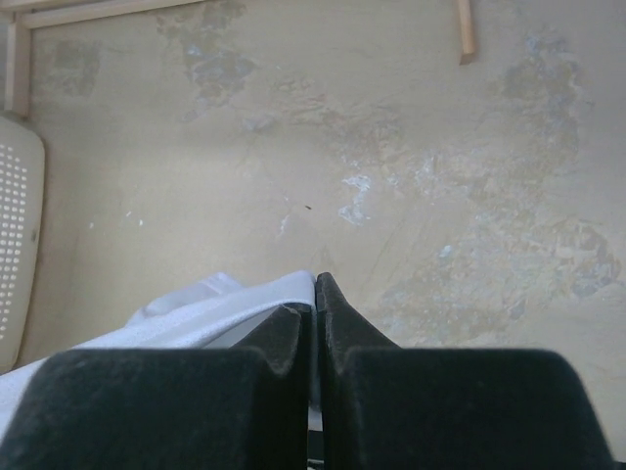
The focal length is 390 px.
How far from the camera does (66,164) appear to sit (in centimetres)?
51.6

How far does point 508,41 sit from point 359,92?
0.594 ft

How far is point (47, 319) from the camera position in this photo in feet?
1.626

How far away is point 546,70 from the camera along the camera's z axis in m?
0.433

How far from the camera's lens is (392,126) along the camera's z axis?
0.452 meters

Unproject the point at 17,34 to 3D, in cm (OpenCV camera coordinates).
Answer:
(-42.0, -28.5, 52.7)

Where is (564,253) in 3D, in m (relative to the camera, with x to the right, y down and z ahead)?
(0.264, 0.014, 0.410)

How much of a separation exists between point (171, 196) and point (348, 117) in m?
0.242

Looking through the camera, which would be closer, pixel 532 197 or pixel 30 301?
pixel 532 197

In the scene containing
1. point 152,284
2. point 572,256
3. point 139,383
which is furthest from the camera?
point 152,284

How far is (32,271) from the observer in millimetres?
494

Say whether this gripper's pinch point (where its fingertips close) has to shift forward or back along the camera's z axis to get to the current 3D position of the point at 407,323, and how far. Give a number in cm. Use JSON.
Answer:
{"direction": "forward", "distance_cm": 27.7}

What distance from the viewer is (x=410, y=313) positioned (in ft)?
1.402

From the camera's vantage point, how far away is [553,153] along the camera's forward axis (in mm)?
422

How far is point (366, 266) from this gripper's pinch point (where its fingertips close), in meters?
0.296

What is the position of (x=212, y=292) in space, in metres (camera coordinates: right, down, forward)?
(-0.126, 0.061, 0.451)

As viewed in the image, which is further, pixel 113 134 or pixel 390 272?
pixel 113 134

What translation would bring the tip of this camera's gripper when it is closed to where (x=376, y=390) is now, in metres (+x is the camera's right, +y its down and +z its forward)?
(0.006, -0.003, -0.117)

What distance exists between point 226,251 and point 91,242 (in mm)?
188

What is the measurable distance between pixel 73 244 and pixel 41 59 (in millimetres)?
275

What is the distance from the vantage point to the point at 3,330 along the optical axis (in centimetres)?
46.0

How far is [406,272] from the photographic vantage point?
432 mm

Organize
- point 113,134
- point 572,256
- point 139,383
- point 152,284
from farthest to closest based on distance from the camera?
point 113,134 → point 152,284 → point 572,256 → point 139,383

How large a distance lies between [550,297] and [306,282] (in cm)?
37.6

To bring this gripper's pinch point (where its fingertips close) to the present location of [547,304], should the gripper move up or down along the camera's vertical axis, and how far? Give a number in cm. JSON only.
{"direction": "down", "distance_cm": 5.2}

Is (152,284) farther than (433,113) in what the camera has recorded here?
Yes

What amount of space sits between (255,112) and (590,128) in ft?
1.268
